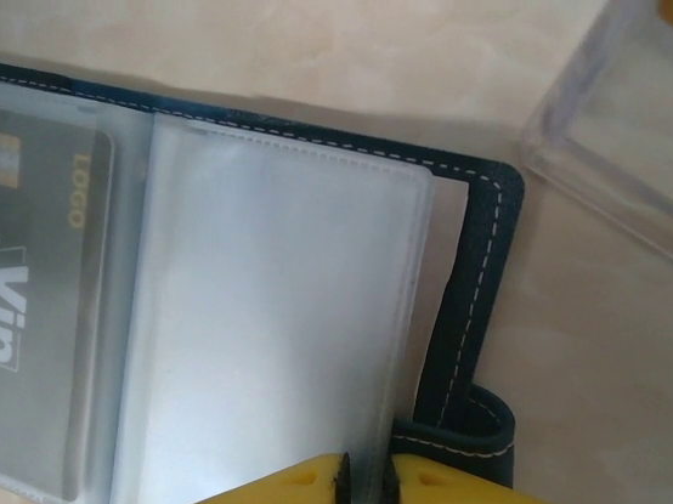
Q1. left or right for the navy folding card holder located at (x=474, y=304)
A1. The answer is right.

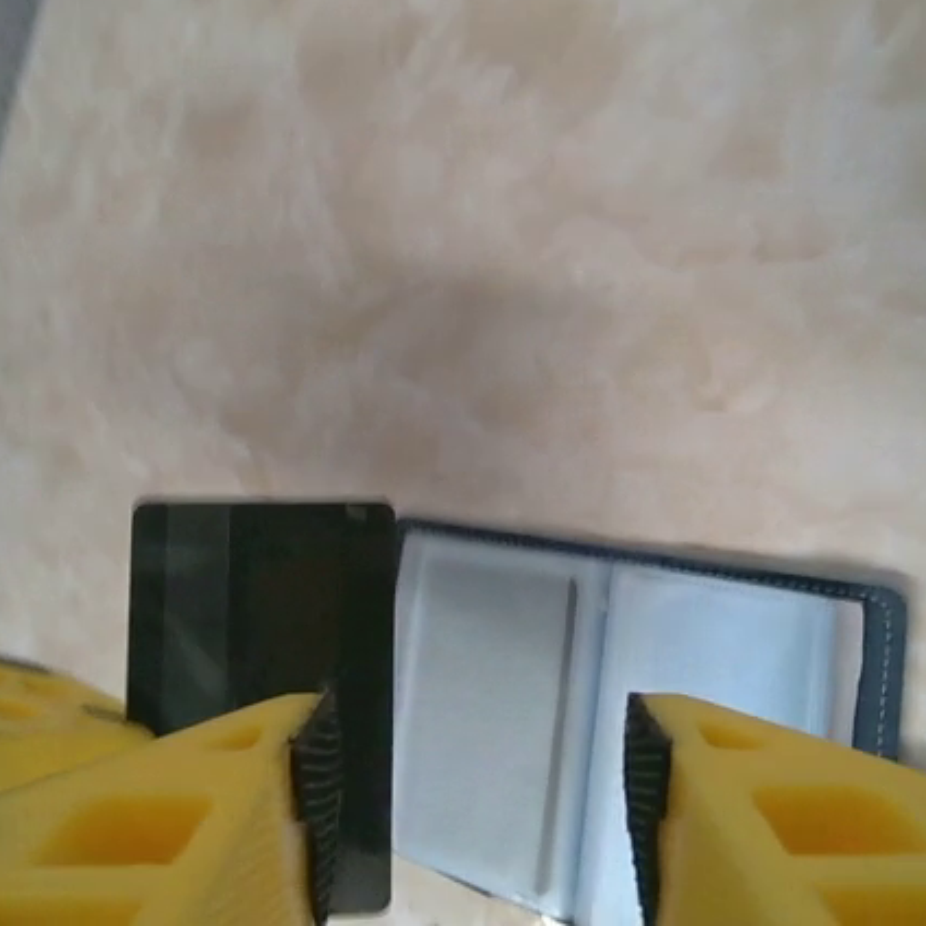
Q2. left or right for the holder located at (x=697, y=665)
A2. The answer is right.

